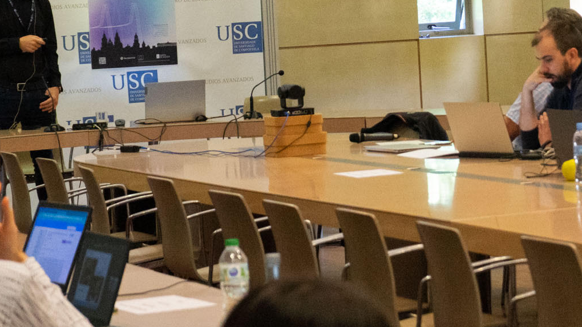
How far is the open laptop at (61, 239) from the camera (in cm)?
373.0
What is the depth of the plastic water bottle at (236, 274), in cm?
360.4
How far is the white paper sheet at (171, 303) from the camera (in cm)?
375.8
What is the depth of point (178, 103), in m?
8.812
